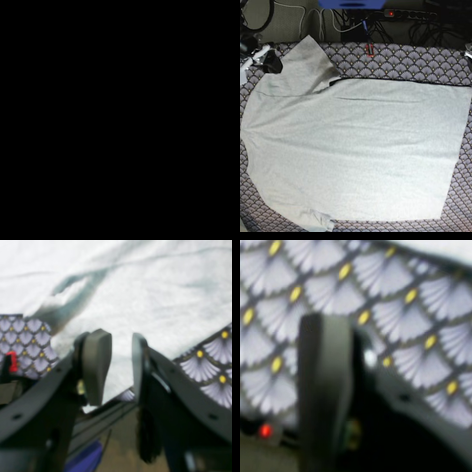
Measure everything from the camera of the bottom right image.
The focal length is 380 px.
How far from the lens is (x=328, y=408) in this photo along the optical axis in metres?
0.089

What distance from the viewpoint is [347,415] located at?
9.0cm

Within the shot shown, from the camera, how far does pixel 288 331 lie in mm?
196

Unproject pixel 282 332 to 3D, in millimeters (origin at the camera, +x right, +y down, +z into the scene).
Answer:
(-38, -12, 195)

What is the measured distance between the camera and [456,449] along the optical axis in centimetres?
7.2

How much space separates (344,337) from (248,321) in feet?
0.359

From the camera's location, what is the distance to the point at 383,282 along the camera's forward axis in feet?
0.692

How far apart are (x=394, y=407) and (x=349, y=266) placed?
13.6cm

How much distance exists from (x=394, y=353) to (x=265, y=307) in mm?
73

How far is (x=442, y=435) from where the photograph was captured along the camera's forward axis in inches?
2.97

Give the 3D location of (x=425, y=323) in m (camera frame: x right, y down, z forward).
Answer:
(0.035, -0.017, 0.219)

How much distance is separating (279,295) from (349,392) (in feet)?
0.386

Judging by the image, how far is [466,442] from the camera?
0.249ft

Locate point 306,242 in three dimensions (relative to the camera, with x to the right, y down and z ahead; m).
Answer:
(-0.026, -0.059, 0.198)

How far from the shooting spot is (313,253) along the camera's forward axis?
0.654 ft

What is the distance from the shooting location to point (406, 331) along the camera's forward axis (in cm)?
21.6
